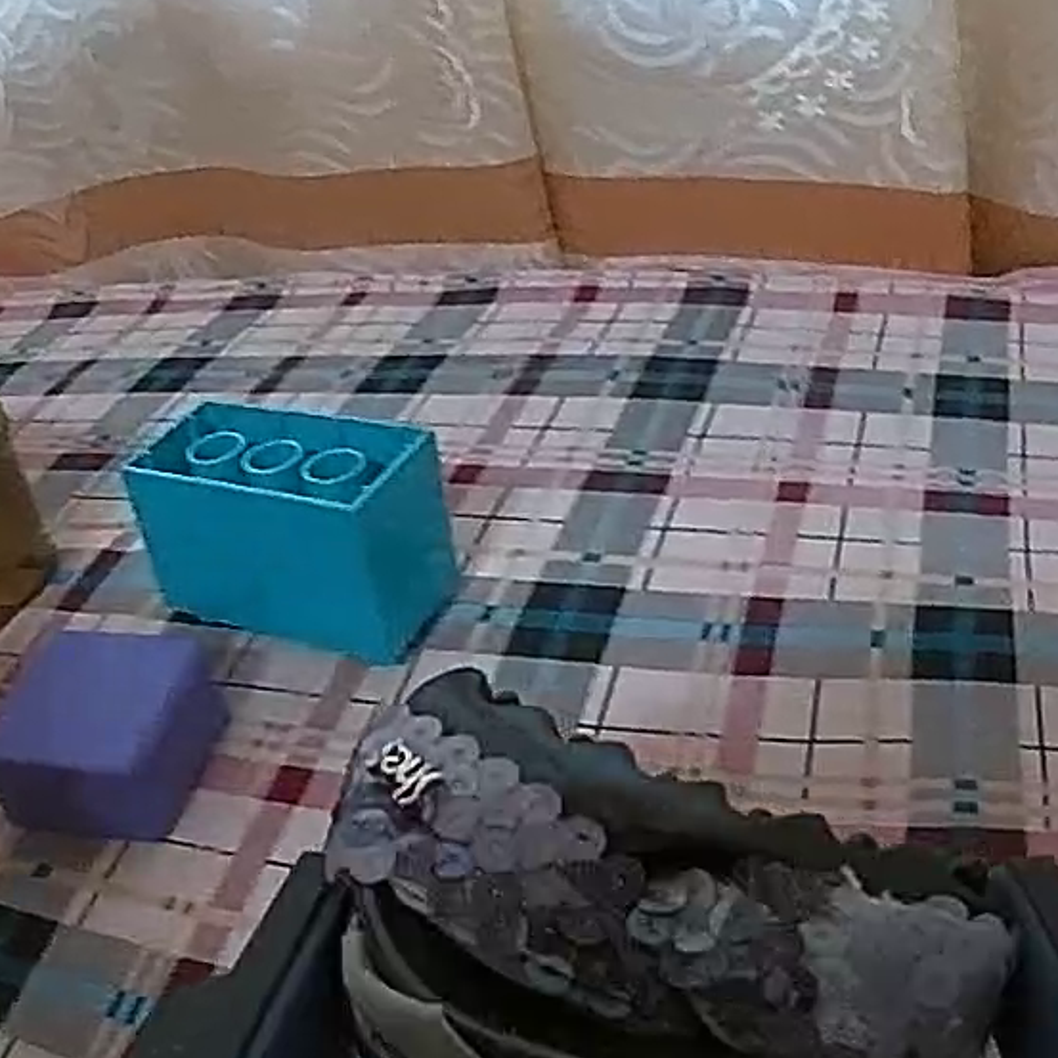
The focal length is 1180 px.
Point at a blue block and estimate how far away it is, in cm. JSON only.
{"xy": [299, 525], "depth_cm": 22.0}
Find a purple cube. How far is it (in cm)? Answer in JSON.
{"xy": [108, 724], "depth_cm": 20.0}
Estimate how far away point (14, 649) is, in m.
0.250
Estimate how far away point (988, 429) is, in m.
0.304
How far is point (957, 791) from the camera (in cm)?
20.2
